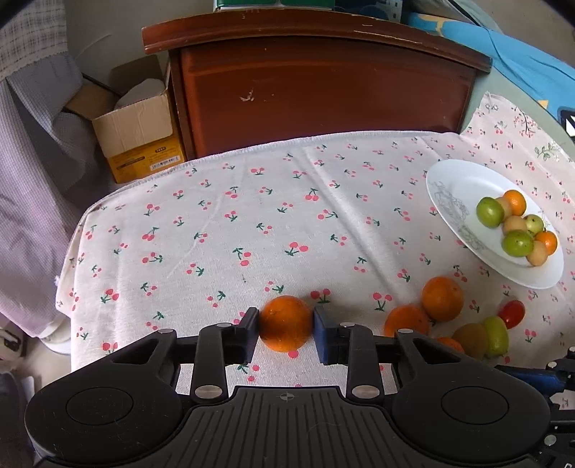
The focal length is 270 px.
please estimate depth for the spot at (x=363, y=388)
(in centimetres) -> Somewhere near 6.1 cm.
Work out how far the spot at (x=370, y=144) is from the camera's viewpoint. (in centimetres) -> 31.9 cm.
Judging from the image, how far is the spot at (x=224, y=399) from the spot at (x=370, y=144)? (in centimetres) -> 33.5 cm
